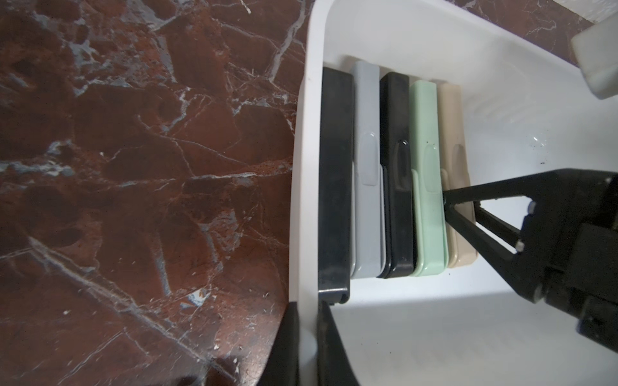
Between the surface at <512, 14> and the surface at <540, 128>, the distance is 16.2cm.
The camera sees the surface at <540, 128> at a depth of 25.4cm.
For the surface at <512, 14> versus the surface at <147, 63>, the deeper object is the surface at <512, 14>.
